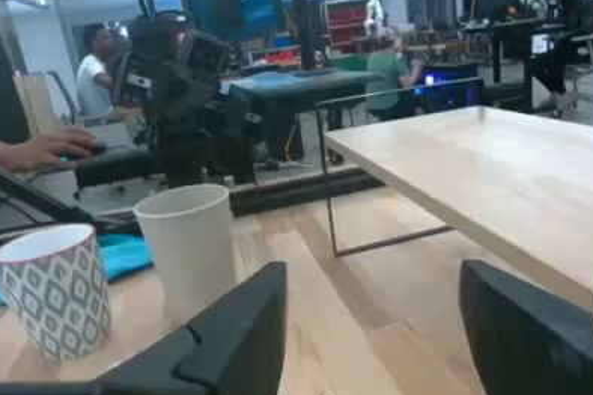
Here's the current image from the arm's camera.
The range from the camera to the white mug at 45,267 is 409 millimetres.
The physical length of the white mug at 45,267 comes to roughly 124 millimetres.
